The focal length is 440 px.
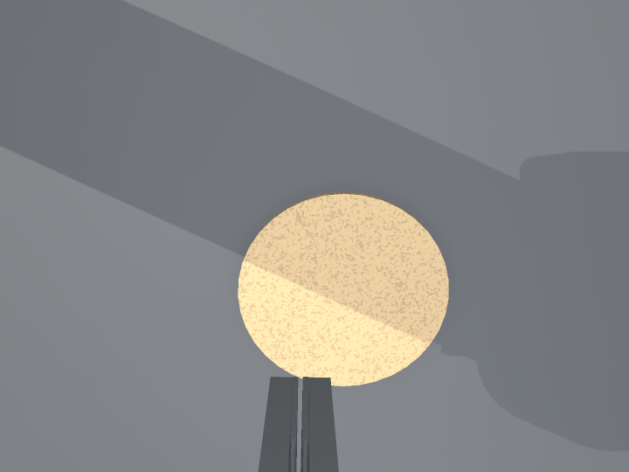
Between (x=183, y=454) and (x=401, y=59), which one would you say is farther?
(x=183, y=454)

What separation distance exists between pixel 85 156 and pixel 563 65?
0.194 meters

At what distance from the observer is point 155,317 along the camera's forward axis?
20.7 cm

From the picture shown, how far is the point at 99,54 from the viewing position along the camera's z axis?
0.565 ft

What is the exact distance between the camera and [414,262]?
7.51 inches

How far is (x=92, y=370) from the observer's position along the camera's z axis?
21.7 cm

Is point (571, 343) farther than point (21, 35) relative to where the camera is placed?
Yes

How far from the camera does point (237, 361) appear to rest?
0.213 meters

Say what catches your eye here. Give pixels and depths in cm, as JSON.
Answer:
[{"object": "coaster", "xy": [343, 288], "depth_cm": 19.5}]

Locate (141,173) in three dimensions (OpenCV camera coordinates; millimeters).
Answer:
(-73, -26, 186)

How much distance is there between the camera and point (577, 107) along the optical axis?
173mm

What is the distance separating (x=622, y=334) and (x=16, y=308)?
281 mm

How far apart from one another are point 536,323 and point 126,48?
8.27 inches

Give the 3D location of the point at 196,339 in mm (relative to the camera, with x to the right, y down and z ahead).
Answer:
(-56, 49, 210)

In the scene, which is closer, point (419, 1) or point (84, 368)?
point (419, 1)

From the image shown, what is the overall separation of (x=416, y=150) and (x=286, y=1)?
7.5 centimetres

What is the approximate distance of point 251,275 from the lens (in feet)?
0.639

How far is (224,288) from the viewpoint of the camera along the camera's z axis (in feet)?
0.660
